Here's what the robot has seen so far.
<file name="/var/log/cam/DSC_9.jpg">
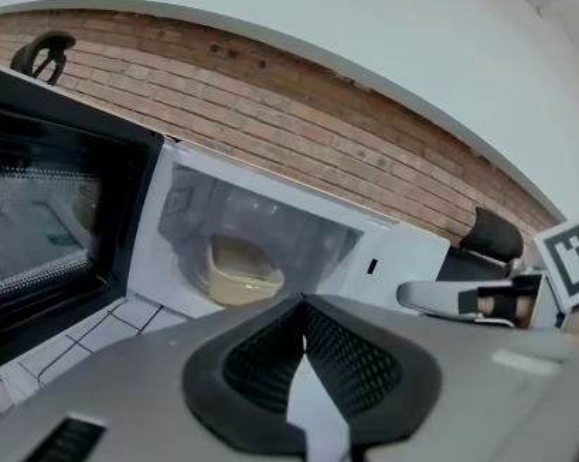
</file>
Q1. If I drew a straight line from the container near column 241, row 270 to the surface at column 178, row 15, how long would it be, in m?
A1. About 0.871 m apart.

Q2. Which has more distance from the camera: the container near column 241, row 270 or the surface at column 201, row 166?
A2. The container near column 241, row 270 sits farther back.

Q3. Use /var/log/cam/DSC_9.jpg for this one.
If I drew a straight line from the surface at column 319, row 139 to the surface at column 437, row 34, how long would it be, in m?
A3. Looks like 0.616 m.

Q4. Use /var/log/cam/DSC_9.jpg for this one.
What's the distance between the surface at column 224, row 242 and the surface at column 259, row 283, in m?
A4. Just about 0.124 m.

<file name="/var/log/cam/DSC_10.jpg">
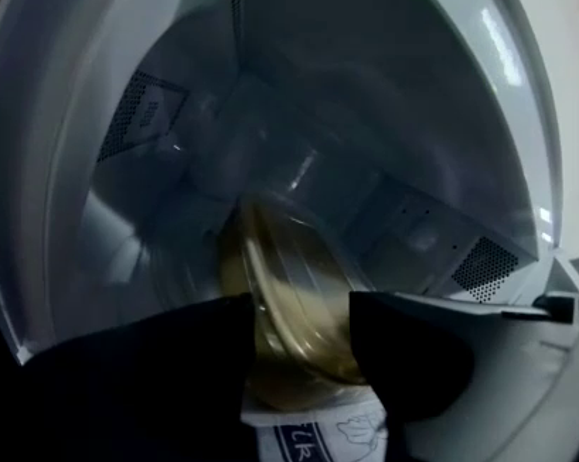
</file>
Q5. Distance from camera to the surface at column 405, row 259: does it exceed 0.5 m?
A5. No.

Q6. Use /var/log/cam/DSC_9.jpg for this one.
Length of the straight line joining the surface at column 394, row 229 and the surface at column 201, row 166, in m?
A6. 0.277 m

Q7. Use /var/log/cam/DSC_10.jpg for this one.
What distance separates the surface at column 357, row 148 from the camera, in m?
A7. Approximately 0.303 m.

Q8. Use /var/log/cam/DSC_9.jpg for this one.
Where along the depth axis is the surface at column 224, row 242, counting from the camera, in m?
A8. 0.392 m from the camera.

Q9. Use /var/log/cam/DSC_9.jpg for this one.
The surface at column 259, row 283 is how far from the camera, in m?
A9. 0.312 m.

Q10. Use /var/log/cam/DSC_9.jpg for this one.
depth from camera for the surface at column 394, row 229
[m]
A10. 0.288 m.

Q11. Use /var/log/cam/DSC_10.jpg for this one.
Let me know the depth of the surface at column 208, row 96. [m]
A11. The surface at column 208, row 96 sits about 0.205 m away.

